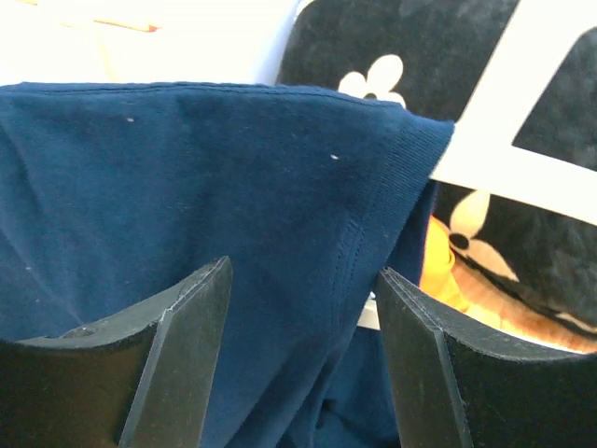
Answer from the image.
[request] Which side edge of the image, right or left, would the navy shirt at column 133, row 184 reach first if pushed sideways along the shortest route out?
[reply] Left.
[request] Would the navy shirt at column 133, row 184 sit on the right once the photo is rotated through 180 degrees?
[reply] Yes.
